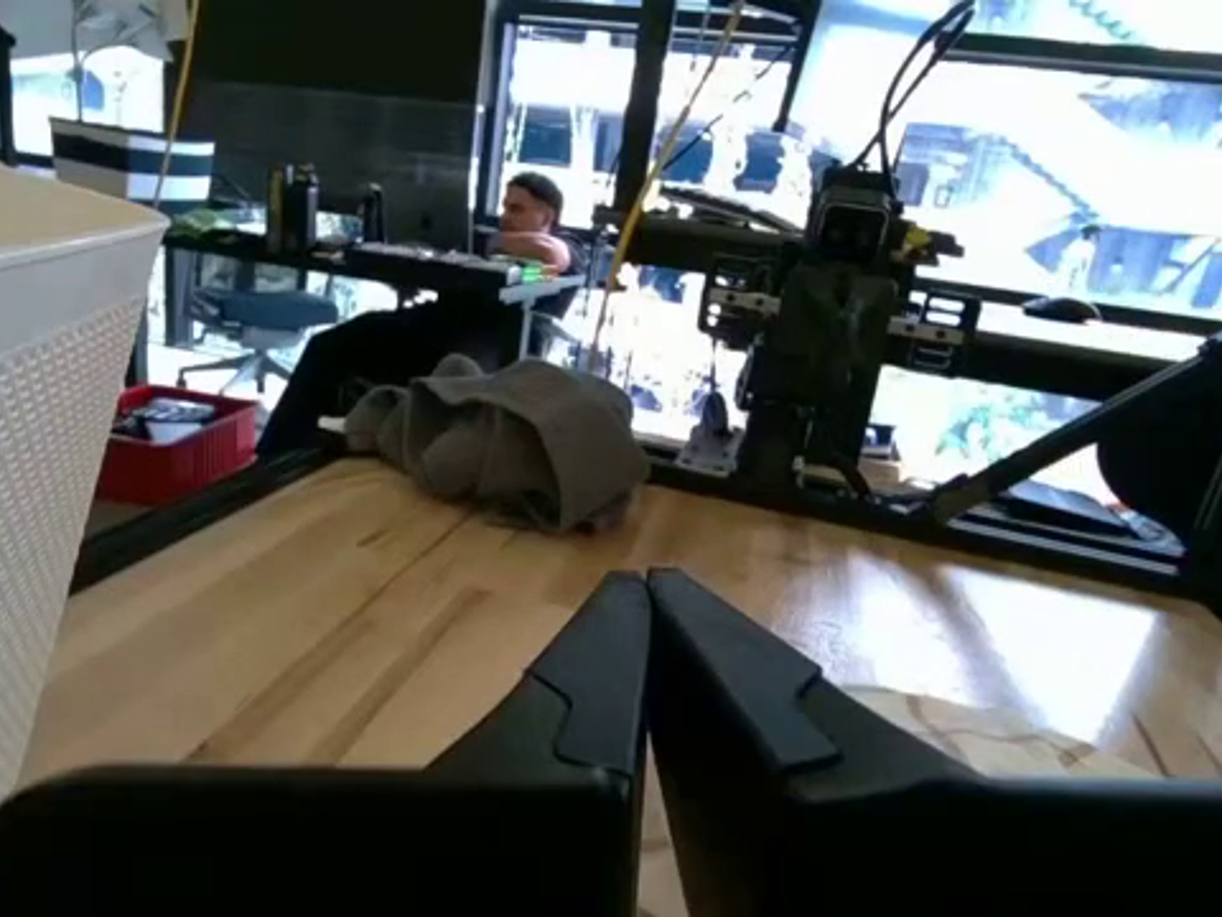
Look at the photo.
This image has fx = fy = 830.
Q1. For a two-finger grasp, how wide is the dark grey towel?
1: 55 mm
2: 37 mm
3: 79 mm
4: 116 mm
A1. 4

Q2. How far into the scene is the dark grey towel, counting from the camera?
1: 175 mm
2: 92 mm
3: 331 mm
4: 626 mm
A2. 4

